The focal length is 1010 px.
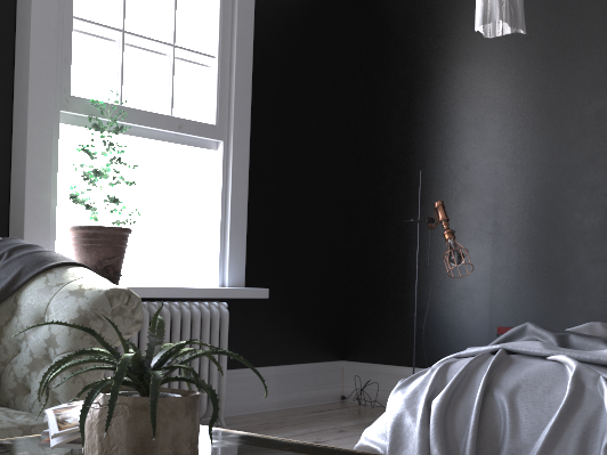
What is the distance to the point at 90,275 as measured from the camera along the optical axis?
14.0 ft

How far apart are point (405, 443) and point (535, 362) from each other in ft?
2.34

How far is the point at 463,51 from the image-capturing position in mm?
7676

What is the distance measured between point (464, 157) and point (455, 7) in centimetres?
115

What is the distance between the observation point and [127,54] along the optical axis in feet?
20.6

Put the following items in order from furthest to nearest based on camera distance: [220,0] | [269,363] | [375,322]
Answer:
[375,322] → [269,363] → [220,0]

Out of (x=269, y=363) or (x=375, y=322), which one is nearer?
(x=269, y=363)

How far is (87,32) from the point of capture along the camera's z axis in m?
6.04

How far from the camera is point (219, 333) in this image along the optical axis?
23.1ft

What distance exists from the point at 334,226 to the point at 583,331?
3138 millimetres

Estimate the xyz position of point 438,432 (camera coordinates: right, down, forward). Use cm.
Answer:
(57, 87, 424)

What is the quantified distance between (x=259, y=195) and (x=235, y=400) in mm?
1488

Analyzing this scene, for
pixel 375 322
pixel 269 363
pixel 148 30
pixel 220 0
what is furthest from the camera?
pixel 375 322

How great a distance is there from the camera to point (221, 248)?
690cm

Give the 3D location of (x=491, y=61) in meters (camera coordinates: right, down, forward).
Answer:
(1.39, -1.23, 7.53)

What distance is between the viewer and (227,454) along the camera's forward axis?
8.15ft

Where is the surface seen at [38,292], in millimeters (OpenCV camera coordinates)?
(-1092, 270, 4200)

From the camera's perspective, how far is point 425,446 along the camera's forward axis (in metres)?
4.25

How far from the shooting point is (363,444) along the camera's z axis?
4558 mm

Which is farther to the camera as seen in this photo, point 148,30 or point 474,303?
point 474,303

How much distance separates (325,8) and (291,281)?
216cm

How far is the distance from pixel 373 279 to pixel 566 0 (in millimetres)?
2554

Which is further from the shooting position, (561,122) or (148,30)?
(561,122)
